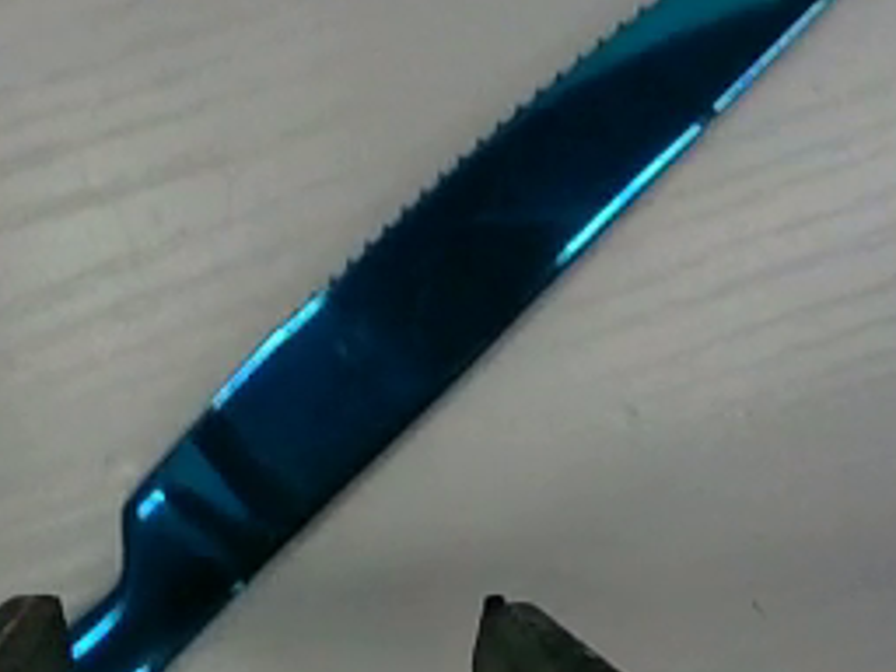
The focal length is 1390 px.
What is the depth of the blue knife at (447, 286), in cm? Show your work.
Physical size ≈ 1.9 cm
Edge pixels: (390, 229), (499, 338)
Apparent size = sqrt((499 - 390)^2 + (338 - 229)^2) = 154 px
Distance from the camera = focal length * physical size / apparent size = 1390 * 1.9 / 154 = 17.1 cm
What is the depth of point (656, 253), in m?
0.166
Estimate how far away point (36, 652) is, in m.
0.134
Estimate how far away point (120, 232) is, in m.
0.175
